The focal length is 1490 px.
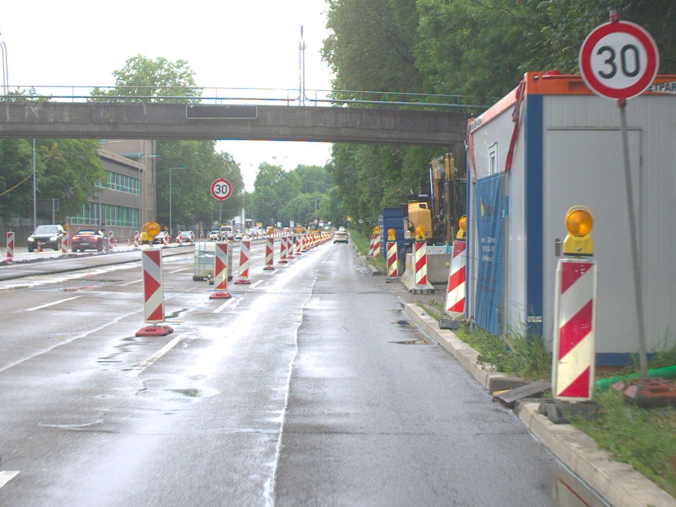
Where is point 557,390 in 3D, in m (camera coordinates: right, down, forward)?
(1.71, 1.06, 11.55)

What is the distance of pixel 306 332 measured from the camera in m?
21.9

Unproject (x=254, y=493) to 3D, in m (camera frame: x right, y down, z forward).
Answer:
(-0.48, 1.38, 8.63)

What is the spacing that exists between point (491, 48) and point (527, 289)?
21442 mm

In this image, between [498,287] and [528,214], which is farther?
[498,287]

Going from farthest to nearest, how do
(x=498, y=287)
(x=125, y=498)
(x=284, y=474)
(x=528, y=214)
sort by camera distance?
(x=498, y=287)
(x=528, y=214)
(x=284, y=474)
(x=125, y=498)

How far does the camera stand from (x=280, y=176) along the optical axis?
41.2 m

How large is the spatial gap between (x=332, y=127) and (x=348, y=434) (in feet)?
136

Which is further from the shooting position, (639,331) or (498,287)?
(498,287)

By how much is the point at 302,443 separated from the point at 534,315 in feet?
15.4

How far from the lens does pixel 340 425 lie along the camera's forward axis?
11.5 metres

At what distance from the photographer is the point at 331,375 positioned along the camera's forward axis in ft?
51.4

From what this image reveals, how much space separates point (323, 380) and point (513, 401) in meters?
2.57

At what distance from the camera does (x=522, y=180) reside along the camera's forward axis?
1550 cm

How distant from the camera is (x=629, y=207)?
46.4ft

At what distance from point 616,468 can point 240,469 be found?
234 centimetres

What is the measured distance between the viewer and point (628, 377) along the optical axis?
14251 mm

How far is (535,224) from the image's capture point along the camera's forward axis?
1466 centimetres

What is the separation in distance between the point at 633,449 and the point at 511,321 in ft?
22.0

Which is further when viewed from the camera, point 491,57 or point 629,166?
point 491,57

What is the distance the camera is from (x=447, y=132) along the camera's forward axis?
171 feet

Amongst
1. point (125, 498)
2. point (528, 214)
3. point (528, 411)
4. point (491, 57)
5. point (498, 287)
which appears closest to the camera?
point (125, 498)

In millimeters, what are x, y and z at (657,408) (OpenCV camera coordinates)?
(2294, 1102, 10684)
